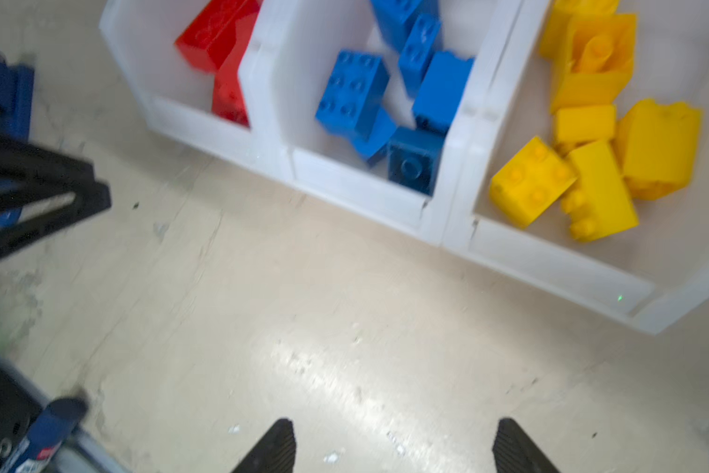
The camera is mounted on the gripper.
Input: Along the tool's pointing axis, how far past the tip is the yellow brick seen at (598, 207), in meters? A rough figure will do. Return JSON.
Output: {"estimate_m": 0.10}
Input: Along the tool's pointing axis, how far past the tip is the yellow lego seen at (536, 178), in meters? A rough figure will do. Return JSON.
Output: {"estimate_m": 0.11}
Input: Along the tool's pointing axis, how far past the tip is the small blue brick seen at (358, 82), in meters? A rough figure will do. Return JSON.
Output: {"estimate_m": 0.16}
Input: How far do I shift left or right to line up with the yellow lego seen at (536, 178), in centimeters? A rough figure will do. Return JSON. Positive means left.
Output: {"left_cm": -8}
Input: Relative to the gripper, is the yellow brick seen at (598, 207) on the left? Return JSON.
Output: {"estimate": false}
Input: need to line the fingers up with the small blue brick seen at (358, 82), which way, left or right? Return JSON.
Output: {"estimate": "left"}
